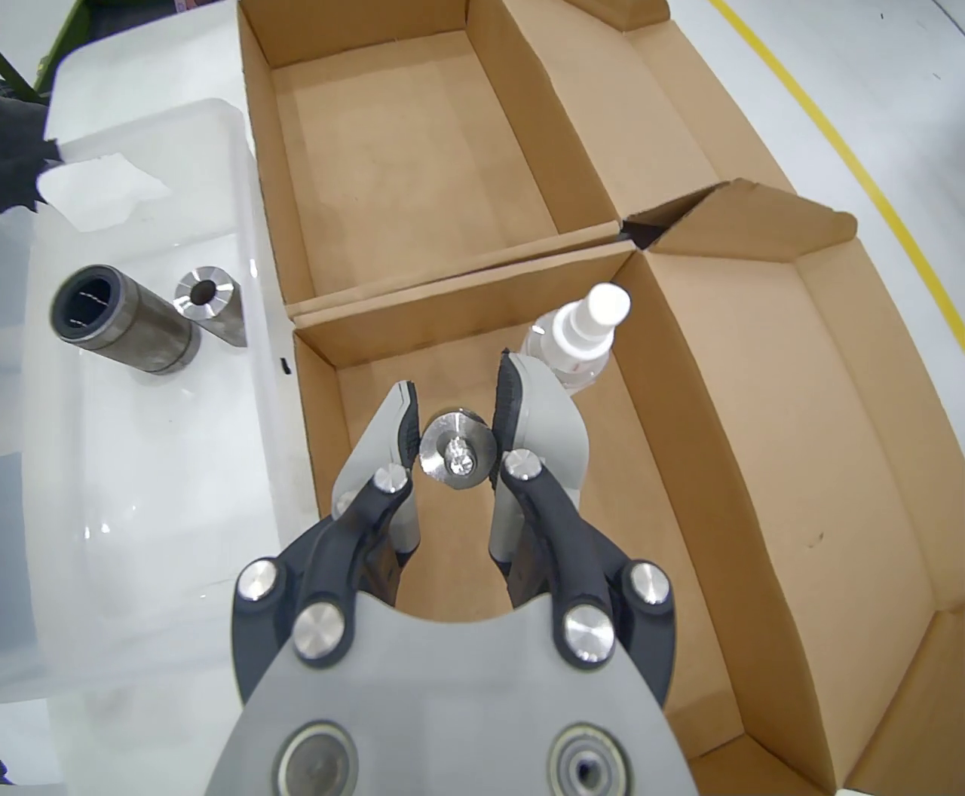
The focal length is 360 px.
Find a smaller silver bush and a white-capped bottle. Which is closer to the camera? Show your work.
Smaller silver bush: pixel (212, 300), depth: about 22.1 cm
White-capped bottle: pixel (583, 340), depth: about 13.9 cm
Comparison: 13.9 < 22.1
Answer: white-capped bottle
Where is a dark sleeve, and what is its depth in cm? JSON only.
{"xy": [125, 320], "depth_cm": 20.2}
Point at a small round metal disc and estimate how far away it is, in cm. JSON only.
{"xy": [456, 451], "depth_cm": 11.2}
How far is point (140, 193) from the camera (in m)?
0.235
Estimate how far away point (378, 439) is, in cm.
10.3
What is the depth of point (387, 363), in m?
0.263
